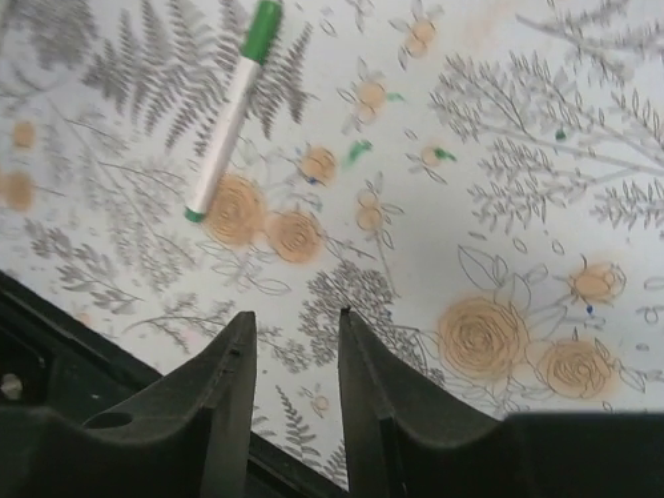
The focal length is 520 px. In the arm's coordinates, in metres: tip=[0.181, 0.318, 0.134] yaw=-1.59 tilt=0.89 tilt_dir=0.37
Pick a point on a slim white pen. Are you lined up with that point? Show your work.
Slim white pen: pixel (268, 15)
Going straight down, the gripper lands at: (404, 282)
Gap right in the image ≈ -0.069 m
Gap up in the image ≈ 0.136 m
Image right, in the arm's axes = (cos(yaw), sin(yaw)) = (cos(-1.59), sin(-1.59)) = (-0.019, -1.000)
Image up, in the arm's axes = (-sin(yaw), cos(yaw)) = (1.000, -0.019)
Move = gap right × image right + gap up × image up = -0.069 × (-0.019, -1.000) + 0.136 × (1.000, -0.019) = (0.137, 0.066) m
New position = tip + move = (0.181, 0.318) + (0.137, 0.066) = (0.318, 0.384) m
Length of the move = √(0.137² + 0.066²) = 0.152 m
Lined up (within 0.02 m)? 0.152 ≥ 0.02, so no
